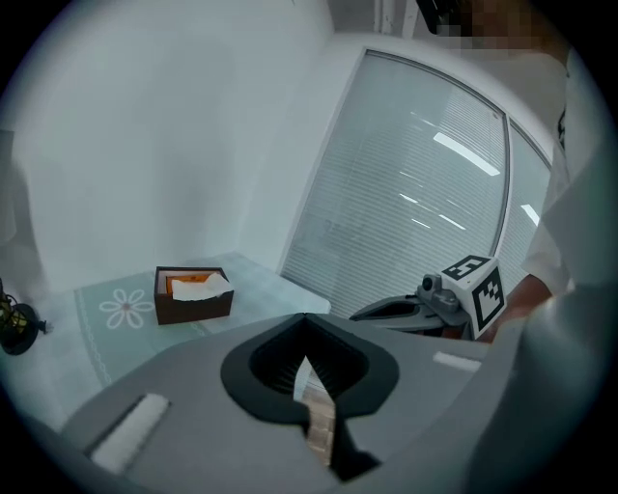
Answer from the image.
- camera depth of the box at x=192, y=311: 29.0 centimetres
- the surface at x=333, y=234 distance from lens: 70.5 centimetres
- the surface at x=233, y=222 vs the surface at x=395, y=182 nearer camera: the surface at x=395, y=182
